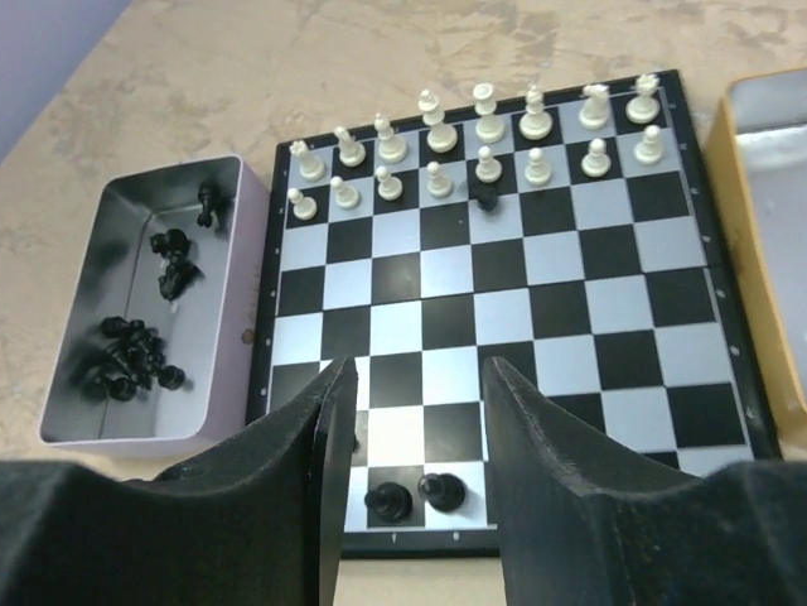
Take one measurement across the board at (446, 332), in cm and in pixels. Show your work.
Actual span ≈ 28.0 cm
Edges: (252, 383), (725, 261)
Apparent span = √((725 - 252)² + (383 - 261)²) = 488 px
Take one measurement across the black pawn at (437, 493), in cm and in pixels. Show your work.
Actual span ≈ 2.3 cm
Edges: (419, 493), (464, 493)
Apparent span = 464 - 419 = 45 px
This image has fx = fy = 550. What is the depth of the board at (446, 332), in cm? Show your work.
Depth = focal length · actual span / apparent span = 550 · 28.0 / 488 = 31.6 cm
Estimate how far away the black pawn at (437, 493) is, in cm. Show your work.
Depth = focal length · actual span / apparent span = 550 · 2.3 / 45 = 28.1 cm
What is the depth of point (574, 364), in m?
0.291
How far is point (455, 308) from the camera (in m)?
0.319
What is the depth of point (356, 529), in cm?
28.6
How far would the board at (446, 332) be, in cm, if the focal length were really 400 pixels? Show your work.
Depth = focal length · actual span / apparent span = 400 · 28.0 / 488 = 23.0 cm
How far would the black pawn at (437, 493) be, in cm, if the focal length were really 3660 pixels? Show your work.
Depth = focal length · actual span / apparent span = 3660 · 2.3 / 45 = 187.1 cm
